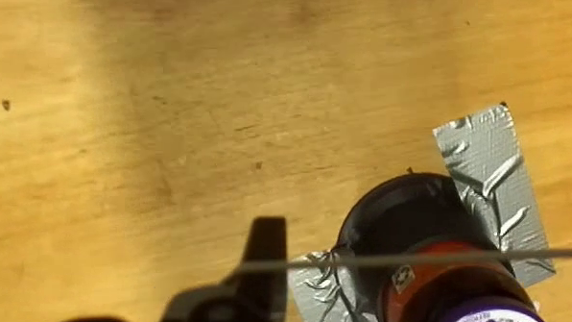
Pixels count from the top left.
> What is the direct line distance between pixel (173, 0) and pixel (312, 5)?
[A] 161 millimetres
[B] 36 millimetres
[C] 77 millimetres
C
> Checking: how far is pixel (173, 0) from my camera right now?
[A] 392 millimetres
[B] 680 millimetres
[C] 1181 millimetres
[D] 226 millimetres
A
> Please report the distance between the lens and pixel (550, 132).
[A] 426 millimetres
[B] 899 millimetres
A
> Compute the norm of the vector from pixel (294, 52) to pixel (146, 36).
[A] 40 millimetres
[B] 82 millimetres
B
